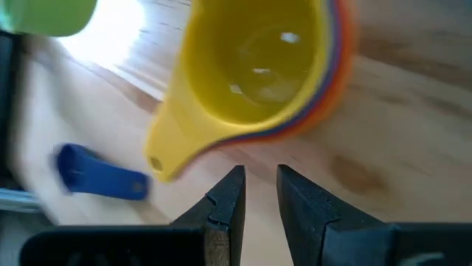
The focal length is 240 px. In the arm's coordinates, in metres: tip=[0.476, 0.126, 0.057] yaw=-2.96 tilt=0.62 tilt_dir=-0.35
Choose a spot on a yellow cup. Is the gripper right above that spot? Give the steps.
Yellow cup: at (251, 66)
Going straight down, the gripper lands at: (303, 157)
Error right in the picture: about -0.020 m
Error up in the picture: about 0.056 m
Picture right, in the arm's axes = (cos(yaw), sin(yaw)) = (cos(-2.96), sin(-2.96)) = (-0.984, -0.181)
Picture up, in the arm's axes = (-sin(yaw), cos(yaw)) = (0.181, -0.984)
Move = error right * picture right + error up * picture up = -0.020 * (-0.984, -0.181) + 0.056 * (0.181, -0.984) = (0.030, -0.051) m
New position = tip + move = (0.476, 0.126) + (0.030, -0.051) = (0.506, 0.075) m
Distance to move = sqrt(0.030^2 + (-0.051)^2) = 0.059 m
Lined up (within 0.02 m)? 0.059 >= 0.02, so no
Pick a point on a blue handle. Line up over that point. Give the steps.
Blue handle: at (89, 174)
Going straight down, the gripper lands at: (303, 157)
Error right in the picture: about -0.209 m
Error up in the picture: about -0.032 m
Picture right, in the arm's axes = (cos(yaw), sin(yaw)) = (cos(-2.96), sin(-2.96)) = (-0.984, -0.181)
Picture up, in the arm's axes = (-sin(yaw), cos(yaw)) = (0.181, -0.984)
Move = error right * picture right + error up * picture up = -0.209 * (-0.984, -0.181) + (-0.032) * (0.181, -0.984) = (0.200, 0.069) m
New position = tip + move = (0.476, 0.126) + (0.200, 0.069) = (0.676, 0.195) m
Distance to move = sqrt(0.200^2 + 0.069^2) = 0.212 m
Lined up before the move (within 0.02 m)? 0.212 >= 0.02, so no
